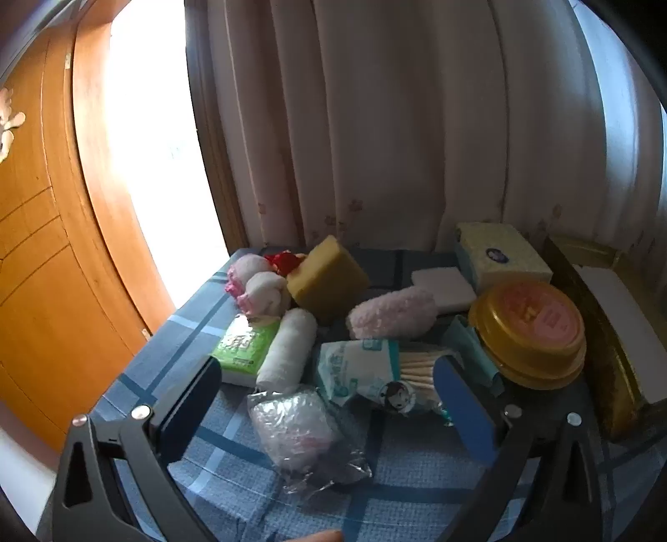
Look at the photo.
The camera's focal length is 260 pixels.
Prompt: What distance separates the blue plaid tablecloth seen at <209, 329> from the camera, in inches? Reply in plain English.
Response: Looks like 9.7 inches.

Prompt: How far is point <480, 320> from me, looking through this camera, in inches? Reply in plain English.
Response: Roughly 6.5 inches from the viewpoint.

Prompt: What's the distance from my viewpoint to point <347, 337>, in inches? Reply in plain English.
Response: 8.8 inches.

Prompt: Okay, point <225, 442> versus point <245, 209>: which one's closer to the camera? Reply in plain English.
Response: Point <225, 442> is closer.

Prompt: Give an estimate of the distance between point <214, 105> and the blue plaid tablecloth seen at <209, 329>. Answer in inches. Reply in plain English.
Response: About 14.0 inches, straight-line.

